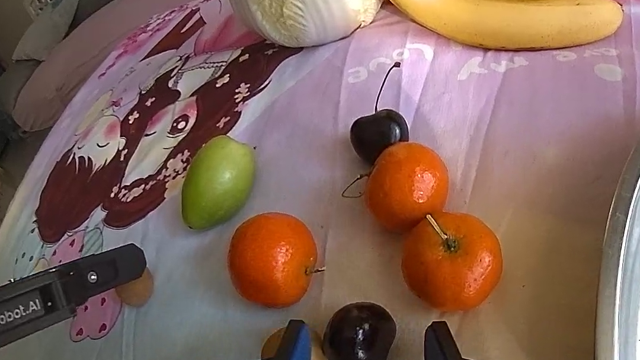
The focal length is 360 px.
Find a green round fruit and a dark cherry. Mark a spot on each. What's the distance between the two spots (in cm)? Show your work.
Green round fruit: pixel (220, 178), depth ≈ 17.5 cm
Dark cherry: pixel (361, 330), depth ≈ 12.2 cm
Gap across the image ≈ 9.6 cm
Depth gap = 17.5 − 12.2 = 5.3 cm
Straight-line distance = √(gap across the image² + depth gap²) = √(9.6² + 5.3²) = 11.0 cm
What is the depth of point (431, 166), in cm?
13.9
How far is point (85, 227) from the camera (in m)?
0.245
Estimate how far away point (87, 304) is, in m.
0.202
